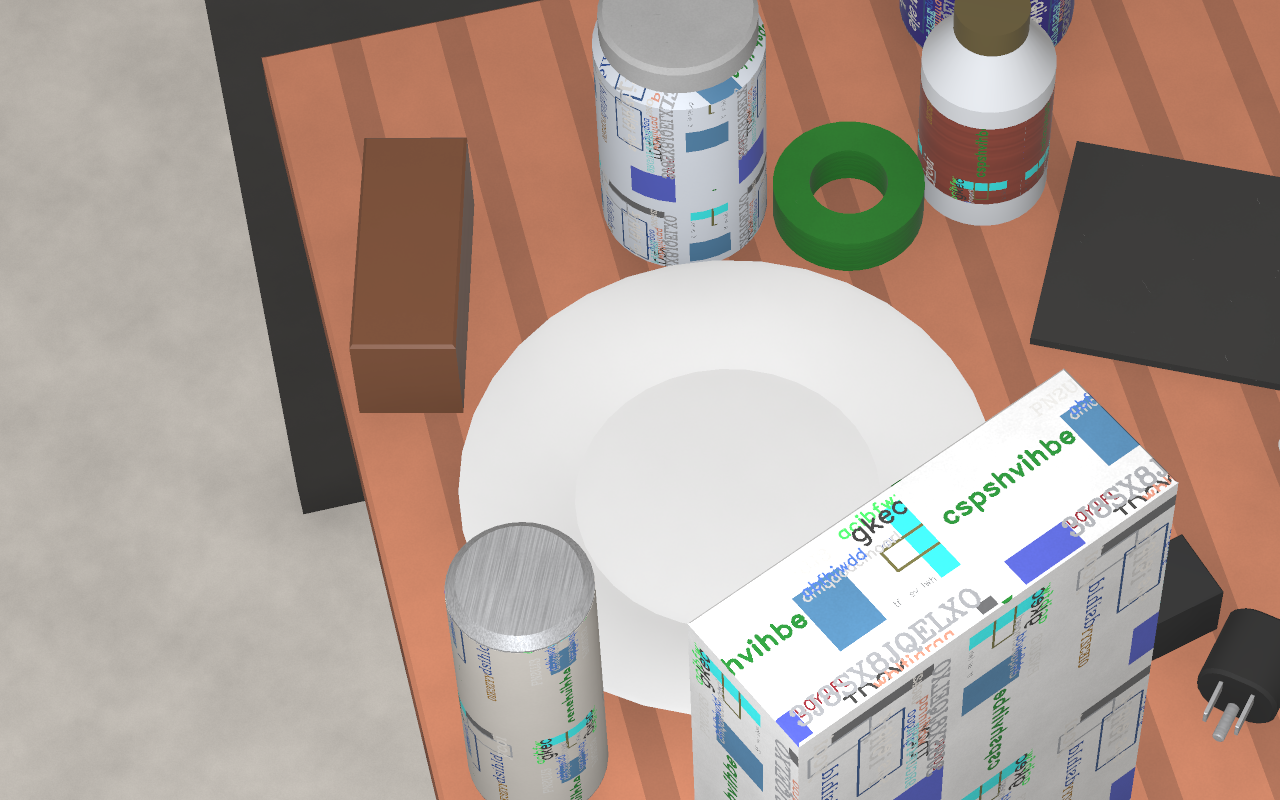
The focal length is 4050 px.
(1) Please determine how far apart the plate located at (703, 439) and the bottle located at (986, 111) are.
Solution: roughly 0.17 m
(2) Can you measure the spot at (672, 155) to the can located at (528, 664)?
Solution: roughly 0.26 m
(3) Looking at this photo, is the plate located at (703, 439) or the spot at (972, 713) farther from where the picture was taken?
Solution: the plate located at (703, 439)
(4) Say which is more distant from the camera: the can located at (528, 664) or the spot at (375, 578).
Solution: the spot at (375, 578)
(5) Determine whether the spot at (407, 567) or the spot at (762, 609) is closer to the camera.
Solution: the spot at (762, 609)
(6) What's the depth to the bottle located at (986, 111)?
Solution: roughly 1.60 m
(7) depth of the spot at (641, 47)
Solution: roughly 1.55 m
